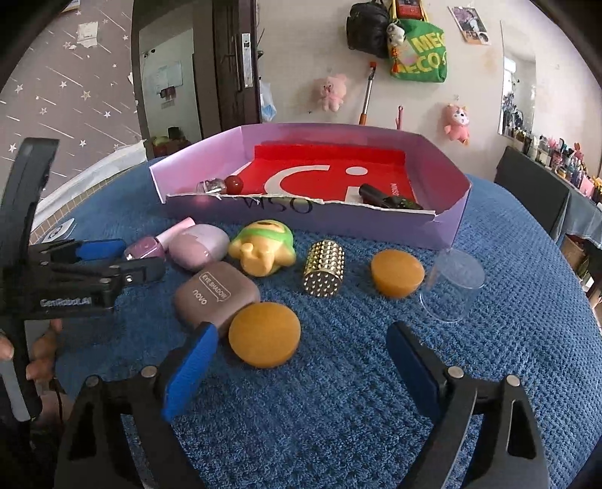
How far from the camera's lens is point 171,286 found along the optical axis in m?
0.160

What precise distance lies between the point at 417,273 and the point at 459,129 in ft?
4.423

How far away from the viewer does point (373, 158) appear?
330 millimetres

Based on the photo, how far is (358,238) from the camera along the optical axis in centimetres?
19.6

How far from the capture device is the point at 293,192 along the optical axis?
270 mm

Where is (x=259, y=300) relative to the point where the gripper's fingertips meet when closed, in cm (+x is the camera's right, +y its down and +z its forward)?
(-2.7, -1.2, 1.0)

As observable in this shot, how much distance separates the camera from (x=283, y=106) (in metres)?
1.225

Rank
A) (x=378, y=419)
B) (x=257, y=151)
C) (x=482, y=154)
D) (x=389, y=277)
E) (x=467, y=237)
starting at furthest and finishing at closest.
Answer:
(x=482, y=154), (x=257, y=151), (x=467, y=237), (x=389, y=277), (x=378, y=419)

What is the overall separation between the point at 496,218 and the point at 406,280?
0.764 ft

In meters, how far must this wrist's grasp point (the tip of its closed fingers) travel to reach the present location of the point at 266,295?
0.036

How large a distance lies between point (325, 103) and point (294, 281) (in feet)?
4.212

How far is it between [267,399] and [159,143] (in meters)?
4.864

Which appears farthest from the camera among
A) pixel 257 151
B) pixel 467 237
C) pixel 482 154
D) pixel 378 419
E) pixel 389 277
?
pixel 482 154

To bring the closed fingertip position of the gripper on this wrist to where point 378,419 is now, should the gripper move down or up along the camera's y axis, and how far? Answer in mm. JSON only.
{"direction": "down", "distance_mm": 40}

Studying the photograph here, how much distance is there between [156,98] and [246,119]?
439.6 cm

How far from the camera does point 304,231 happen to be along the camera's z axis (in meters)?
0.207

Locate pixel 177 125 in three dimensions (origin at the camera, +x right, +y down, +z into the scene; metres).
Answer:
(-2.342, -2.566, 3.350)

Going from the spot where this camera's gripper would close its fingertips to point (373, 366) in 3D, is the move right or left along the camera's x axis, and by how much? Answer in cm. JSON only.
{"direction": "right", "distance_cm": 3.7}

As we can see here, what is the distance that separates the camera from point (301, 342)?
124 millimetres

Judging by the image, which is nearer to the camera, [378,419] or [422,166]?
[378,419]

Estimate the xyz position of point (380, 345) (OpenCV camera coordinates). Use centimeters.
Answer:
(4.5, 4.8, 11.9)

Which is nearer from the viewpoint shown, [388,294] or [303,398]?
[303,398]

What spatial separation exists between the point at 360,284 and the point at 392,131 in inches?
11.02

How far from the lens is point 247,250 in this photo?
142 millimetres

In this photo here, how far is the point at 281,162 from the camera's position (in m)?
0.359

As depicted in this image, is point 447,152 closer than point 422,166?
No

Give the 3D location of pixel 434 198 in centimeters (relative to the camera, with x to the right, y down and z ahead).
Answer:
(15.1, -7.1, 22.4)
